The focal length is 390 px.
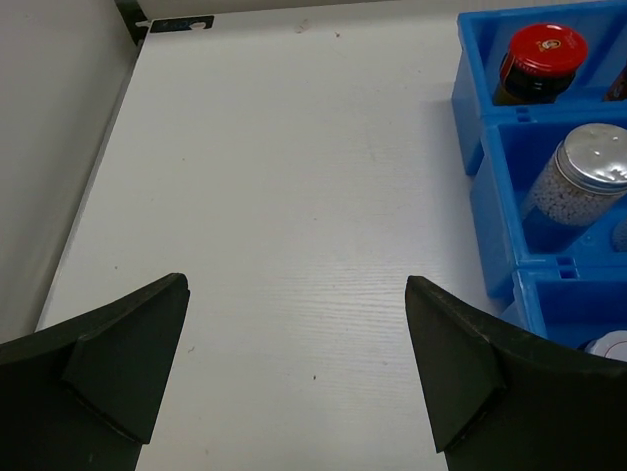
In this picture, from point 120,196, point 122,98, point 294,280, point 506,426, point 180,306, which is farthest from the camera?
point 122,98

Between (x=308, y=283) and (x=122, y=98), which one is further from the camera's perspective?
(x=122, y=98)

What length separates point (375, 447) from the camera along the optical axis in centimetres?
34.8

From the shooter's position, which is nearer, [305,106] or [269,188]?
[269,188]

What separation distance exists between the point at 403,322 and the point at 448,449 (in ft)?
0.98

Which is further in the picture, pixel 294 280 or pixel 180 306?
pixel 294 280

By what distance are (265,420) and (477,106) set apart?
360 mm

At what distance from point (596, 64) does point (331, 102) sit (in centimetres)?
32.5

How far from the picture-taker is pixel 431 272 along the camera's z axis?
1.365 feet

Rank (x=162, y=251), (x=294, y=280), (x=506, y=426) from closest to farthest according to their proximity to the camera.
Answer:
1. (x=506, y=426)
2. (x=294, y=280)
3. (x=162, y=251)

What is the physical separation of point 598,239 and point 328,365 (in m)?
0.31

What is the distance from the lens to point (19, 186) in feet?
1.55

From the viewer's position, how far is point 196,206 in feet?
1.59

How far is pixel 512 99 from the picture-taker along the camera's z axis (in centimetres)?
38.9

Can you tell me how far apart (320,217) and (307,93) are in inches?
7.90

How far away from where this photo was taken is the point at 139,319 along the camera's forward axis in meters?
0.11

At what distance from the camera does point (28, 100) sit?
48.6cm

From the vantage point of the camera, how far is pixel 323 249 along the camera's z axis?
44.0cm

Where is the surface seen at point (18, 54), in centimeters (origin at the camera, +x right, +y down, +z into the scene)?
(-35.8, -22.0, 47.0)

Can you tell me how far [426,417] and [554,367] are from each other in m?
0.33

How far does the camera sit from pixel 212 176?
50.2 centimetres

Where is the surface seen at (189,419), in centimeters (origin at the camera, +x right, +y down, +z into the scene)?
(-12.0, 17.8, 37.4)

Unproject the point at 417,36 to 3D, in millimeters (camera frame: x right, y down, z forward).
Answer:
(154, -295, 583)
